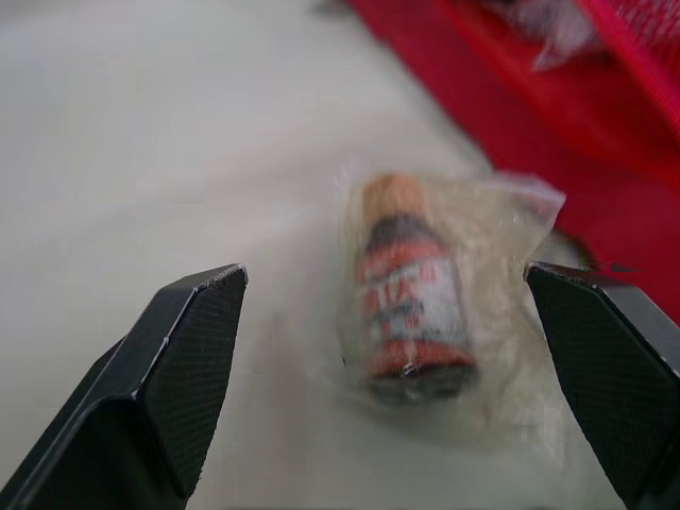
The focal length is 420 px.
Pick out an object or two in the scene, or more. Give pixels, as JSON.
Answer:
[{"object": "clear plastic bag", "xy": [409, 308]}]

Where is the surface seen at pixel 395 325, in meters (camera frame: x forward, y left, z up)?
(0.099, -0.013, -0.018)

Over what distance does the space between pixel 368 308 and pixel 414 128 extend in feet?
0.278

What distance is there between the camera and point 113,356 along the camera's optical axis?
6.1cm

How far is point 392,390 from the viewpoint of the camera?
9.9cm

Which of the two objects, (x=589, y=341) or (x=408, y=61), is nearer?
(x=589, y=341)

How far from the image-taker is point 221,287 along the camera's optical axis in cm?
8.4

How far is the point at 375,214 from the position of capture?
117mm

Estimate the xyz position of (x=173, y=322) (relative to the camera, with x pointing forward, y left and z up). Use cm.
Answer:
(6.6, 2.7, -1.1)

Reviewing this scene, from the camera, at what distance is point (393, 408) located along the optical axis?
4.25 inches

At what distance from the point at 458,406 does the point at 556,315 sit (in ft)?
0.119

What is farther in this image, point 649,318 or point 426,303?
point 426,303

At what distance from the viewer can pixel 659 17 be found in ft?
0.517

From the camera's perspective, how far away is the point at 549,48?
0.160m

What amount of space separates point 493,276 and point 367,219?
39 mm

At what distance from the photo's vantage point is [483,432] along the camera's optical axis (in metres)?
0.103

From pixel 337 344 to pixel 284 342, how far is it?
0.58 inches

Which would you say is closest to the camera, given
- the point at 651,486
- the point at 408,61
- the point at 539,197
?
the point at 651,486
